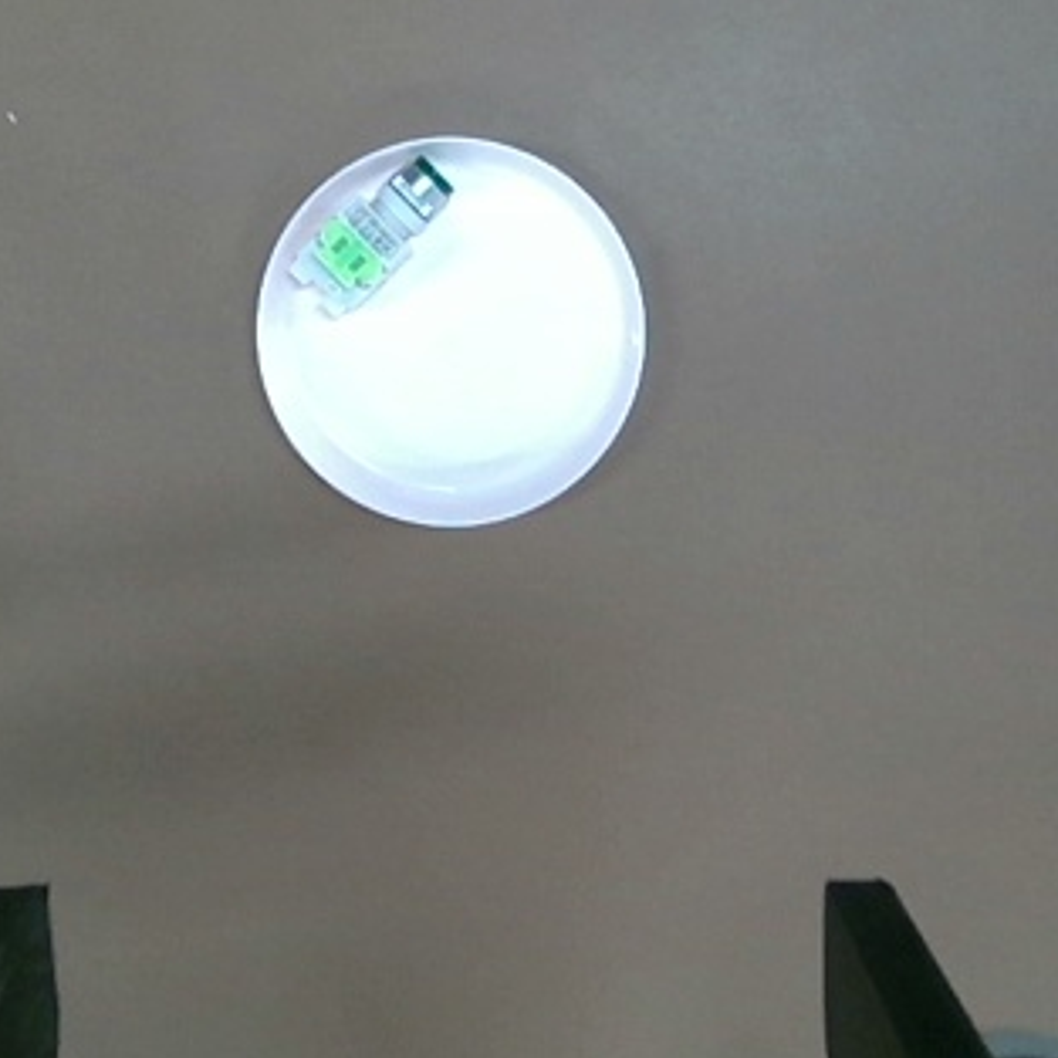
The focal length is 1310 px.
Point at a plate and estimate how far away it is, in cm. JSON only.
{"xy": [454, 403], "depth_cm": 64.1}
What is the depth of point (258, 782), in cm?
66.5
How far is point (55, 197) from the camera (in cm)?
63.2
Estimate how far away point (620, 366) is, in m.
0.630
